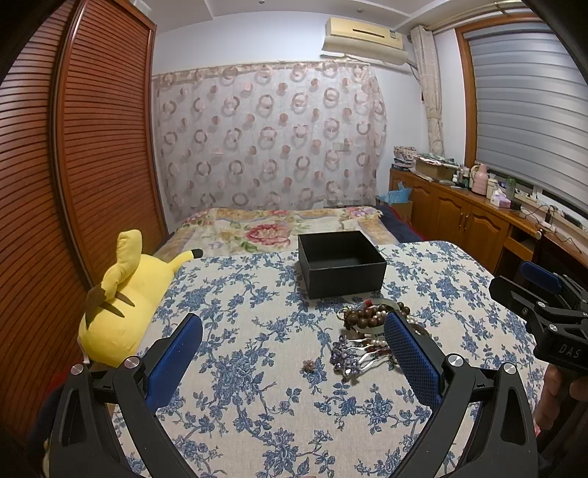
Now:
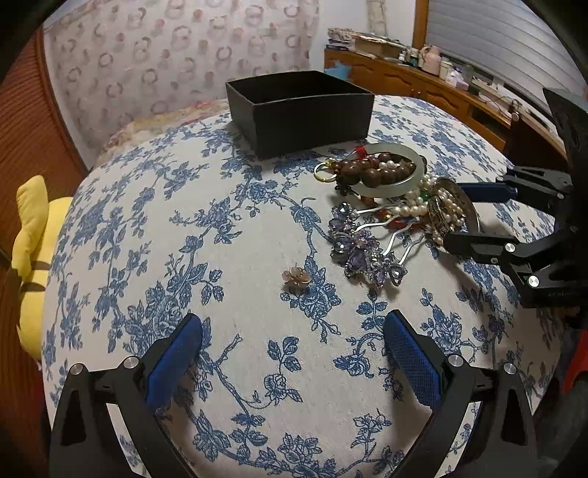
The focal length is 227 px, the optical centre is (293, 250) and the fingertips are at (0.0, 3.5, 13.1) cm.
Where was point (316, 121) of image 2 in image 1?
[346, 282]
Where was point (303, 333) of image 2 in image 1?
[304, 388]
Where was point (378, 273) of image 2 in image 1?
[348, 370]
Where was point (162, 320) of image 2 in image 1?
[238, 367]
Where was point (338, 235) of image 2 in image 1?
[335, 350]
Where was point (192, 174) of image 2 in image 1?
[268, 296]
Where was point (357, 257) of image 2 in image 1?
[341, 362]
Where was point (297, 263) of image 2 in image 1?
[311, 359]
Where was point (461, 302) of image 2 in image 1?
[397, 395]
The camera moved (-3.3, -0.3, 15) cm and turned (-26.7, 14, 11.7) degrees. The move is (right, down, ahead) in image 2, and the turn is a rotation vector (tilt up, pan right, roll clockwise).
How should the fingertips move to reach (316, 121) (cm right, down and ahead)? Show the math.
Match in image 1: (346, 282)
Lens distortion: too large to triangulate
Depth by eye ≈ 18.4 cm
Right of the camera ≈ 2.1 cm
Down from the camera ≈ -11.9 cm
Offset = (right, down, depth) - fingertips = (2.1, -11.9, 18.4) - (0.0, 3.5, 13.1) = (2.1, -15.4, 5.3) cm
Between the fingers? no
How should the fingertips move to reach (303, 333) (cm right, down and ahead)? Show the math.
Match in image 1: (304, 388)
Lens distortion: too large to triangulate
Depth by eye ≈ 11.3 cm
Right of the camera ≈ 0.5 cm
Down from the camera ≈ 4.4 cm
Offset = (right, down, depth) - fingertips = (0.5, 4.4, 11.3) - (0.0, 3.5, 13.1) = (0.5, 0.9, -1.8) cm
Between the fingers? yes
